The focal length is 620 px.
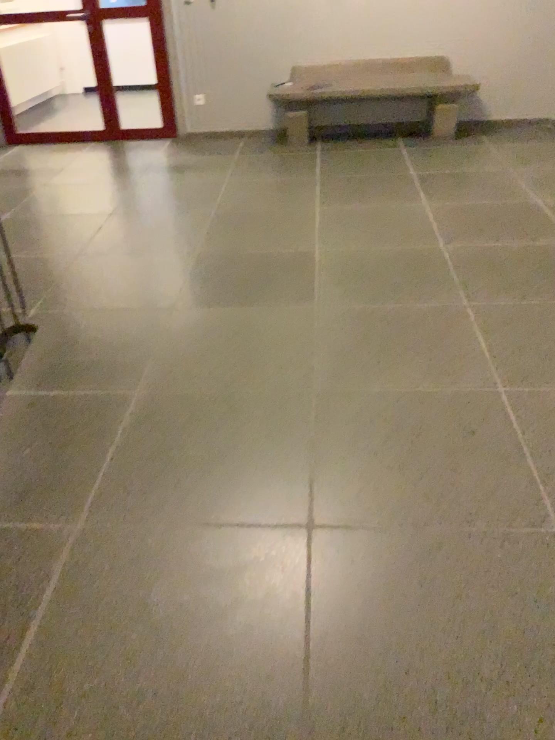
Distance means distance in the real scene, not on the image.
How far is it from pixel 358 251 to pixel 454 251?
0.51 m

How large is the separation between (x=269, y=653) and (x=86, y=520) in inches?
27.7

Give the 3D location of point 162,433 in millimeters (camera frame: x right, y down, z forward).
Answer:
(-403, 252, 2174)

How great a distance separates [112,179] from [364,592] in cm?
410

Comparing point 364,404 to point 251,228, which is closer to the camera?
point 364,404

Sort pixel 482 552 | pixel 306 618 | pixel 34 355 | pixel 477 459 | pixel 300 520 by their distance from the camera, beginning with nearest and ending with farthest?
pixel 306 618 < pixel 482 552 < pixel 300 520 < pixel 477 459 < pixel 34 355

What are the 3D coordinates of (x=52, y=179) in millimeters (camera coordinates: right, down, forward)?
(-1785, -1455, 4914)

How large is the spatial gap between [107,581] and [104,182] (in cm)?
380

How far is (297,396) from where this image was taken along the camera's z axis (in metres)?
2.32

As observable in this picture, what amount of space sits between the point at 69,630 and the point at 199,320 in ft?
5.18

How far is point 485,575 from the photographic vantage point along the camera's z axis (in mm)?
1607

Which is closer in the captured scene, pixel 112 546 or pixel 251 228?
pixel 112 546

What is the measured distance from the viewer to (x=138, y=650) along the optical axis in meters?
1.48

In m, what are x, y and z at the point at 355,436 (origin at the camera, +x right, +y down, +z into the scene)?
(0.27, 0.26, 2.11)

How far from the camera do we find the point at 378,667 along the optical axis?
4.62ft

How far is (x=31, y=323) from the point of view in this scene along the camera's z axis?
116 inches

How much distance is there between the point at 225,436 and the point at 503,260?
189 centimetres

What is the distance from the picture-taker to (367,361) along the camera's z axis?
249 cm

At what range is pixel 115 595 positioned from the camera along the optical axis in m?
1.62

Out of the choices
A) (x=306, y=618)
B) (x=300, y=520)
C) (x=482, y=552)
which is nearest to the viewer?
(x=306, y=618)

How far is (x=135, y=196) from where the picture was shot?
14.6 ft

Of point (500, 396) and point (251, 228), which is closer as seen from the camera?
point (500, 396)

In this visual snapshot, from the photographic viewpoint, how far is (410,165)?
15.5ft
